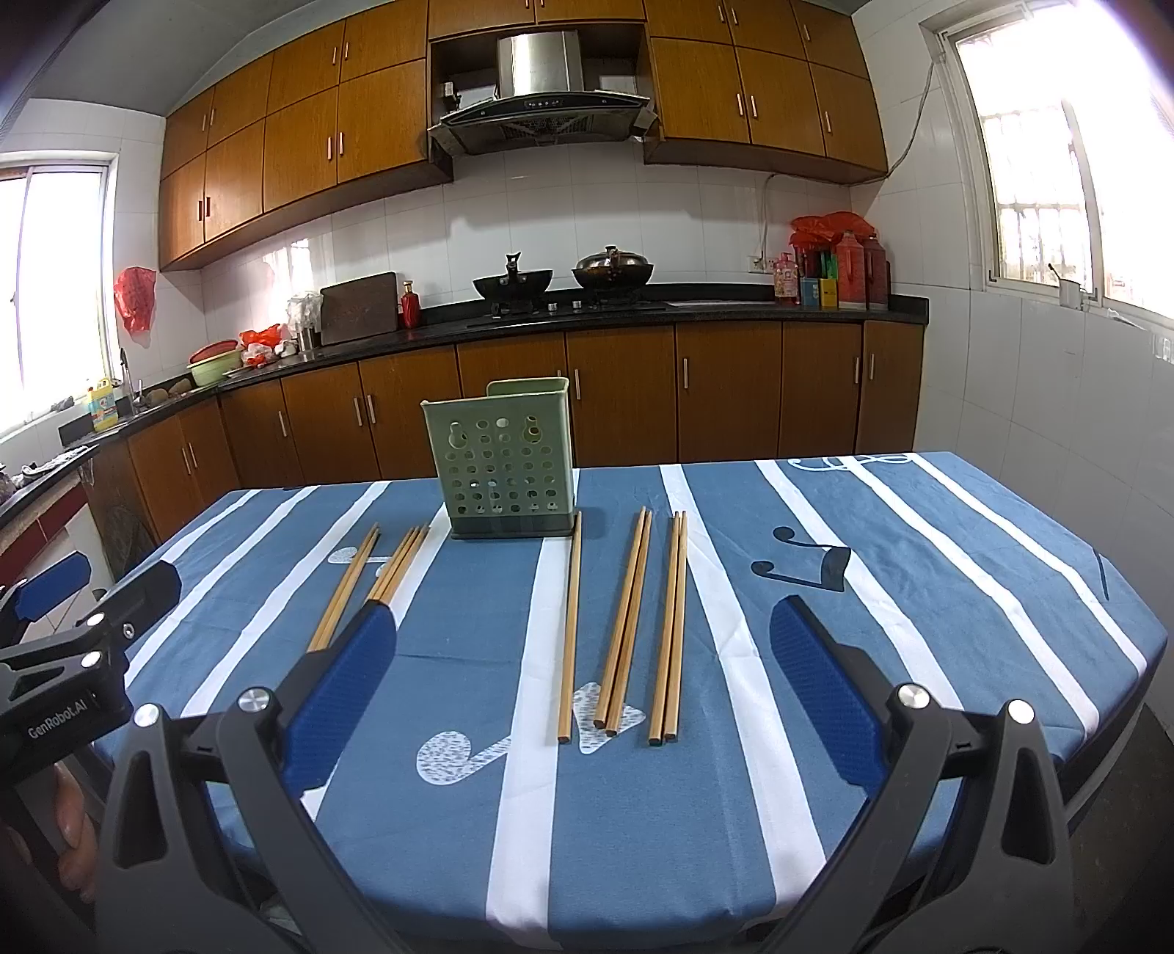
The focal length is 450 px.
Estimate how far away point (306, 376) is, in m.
1.447
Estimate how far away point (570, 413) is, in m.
1.578
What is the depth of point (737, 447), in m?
1.656
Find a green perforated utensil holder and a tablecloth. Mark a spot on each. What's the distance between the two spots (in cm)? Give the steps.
Green perforated utensil holder: pixel (507, 470), depth ≈ 41.3 cm
Tablecloth: pixel (918, 588), depth ≈ 29.9 cm
Gap in the image plane ≈ 36.9 cm
Depth gap = 41.3 − 29.9 = 11.4 cm
Distance = √(gap in the image plane² + depth gap²) = √(36.9² + 11.4²) = 38.6 cm
